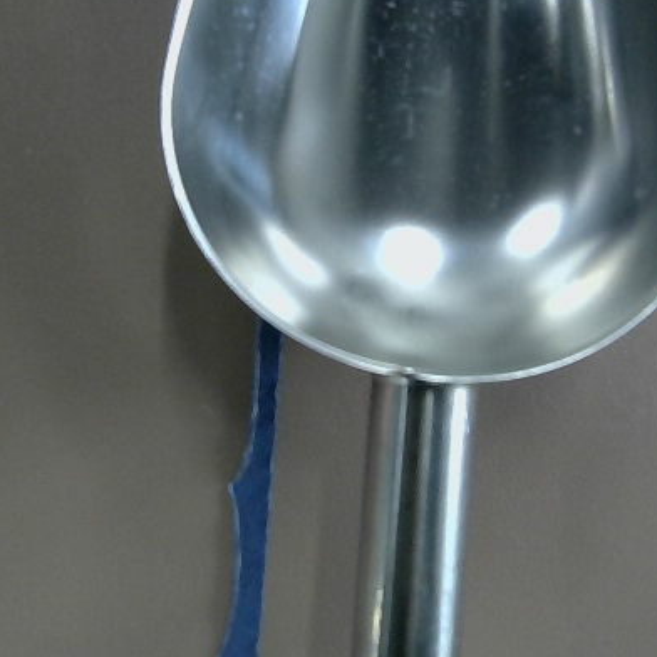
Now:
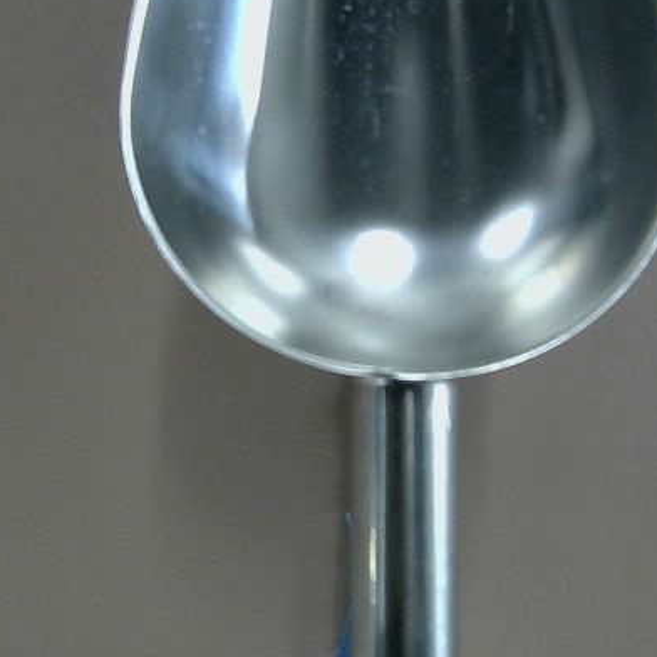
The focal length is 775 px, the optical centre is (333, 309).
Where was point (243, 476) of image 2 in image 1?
[93, 440]
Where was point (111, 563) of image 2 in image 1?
out of view
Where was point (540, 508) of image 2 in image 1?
[478, 476]
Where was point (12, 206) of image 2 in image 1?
out of view
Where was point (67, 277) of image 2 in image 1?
out of view
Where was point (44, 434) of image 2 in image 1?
out of view
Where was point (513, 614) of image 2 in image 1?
hidden
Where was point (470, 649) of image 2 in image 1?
hidden
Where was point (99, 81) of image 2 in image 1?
out of view
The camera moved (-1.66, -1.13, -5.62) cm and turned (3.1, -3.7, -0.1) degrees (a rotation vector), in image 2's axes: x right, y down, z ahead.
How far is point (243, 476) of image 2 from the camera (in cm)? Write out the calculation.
Match in image 1: (93, 440)
Lens distortion: small
With the camera's turn undone = (93, 440) rotated by (-3.1, 3.7, 0.1) degrees = (144, 480)
Parallax in x = 144 - 243 = -99 px
Pixels from centre = 144 - 333 = -189 px
Depth = (focal length * move right - pixels from centre * move ahead) / parallax = (775 * (-1.66) - (-189) * (-5.62)) / (-99) = (-1286.5 - 1062.18) / (-99) = -2348.68 / (-99) = 23.7 cm
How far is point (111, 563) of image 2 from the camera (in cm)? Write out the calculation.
Match in image 1: out of view, so can't triangulate
Depth ≈ 24.2 cm
